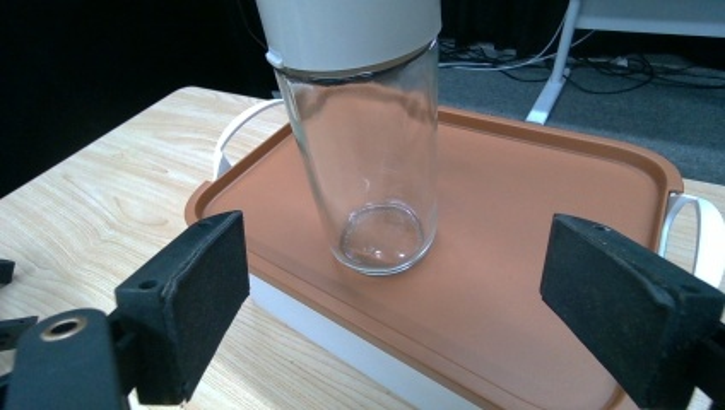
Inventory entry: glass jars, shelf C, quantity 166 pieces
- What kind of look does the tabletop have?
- The tabletop has a light wood-grain look.
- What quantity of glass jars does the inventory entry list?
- The entry lists 166 pieces.
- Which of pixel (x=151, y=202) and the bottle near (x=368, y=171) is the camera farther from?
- Pixel (x=151, y=202).
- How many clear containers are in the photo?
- Just one
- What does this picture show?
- A clear container with a white top stands on a flat orange-brown surface with white handles at its sides, between two dark gripper fingers.
